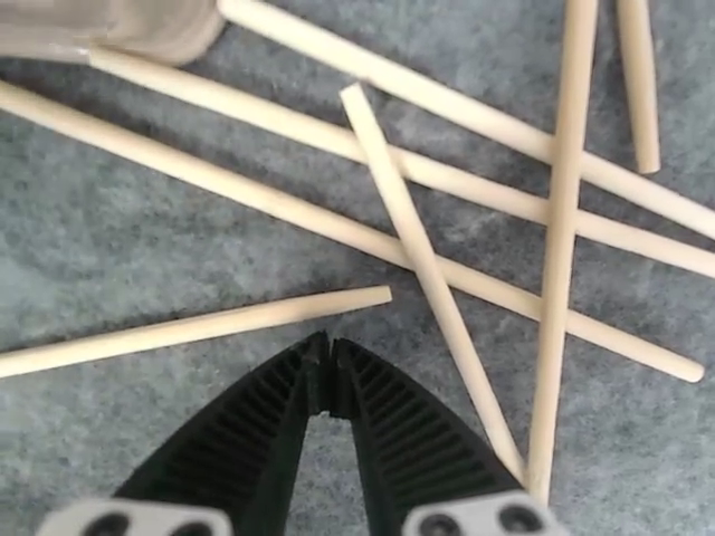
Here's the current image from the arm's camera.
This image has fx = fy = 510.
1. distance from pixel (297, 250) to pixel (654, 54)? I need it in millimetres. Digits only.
90
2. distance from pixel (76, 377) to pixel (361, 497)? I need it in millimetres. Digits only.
77
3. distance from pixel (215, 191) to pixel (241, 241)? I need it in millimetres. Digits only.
12
